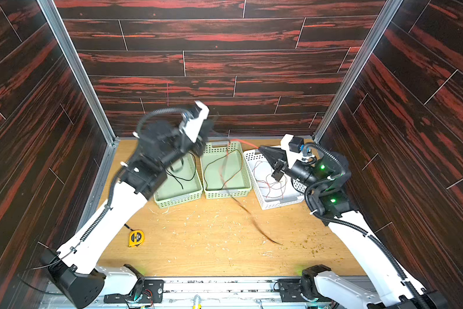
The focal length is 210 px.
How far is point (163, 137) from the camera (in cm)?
45.0
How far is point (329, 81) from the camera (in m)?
0.971
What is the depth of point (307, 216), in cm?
93.3
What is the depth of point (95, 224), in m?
0.413
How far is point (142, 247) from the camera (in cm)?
85.4
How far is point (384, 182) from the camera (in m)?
0.790
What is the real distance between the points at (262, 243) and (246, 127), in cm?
62.6
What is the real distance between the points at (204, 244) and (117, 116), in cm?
78.7
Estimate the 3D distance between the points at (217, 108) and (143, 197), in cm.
73.4
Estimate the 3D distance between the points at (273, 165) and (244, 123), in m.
0.595
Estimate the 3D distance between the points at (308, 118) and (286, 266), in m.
0.760
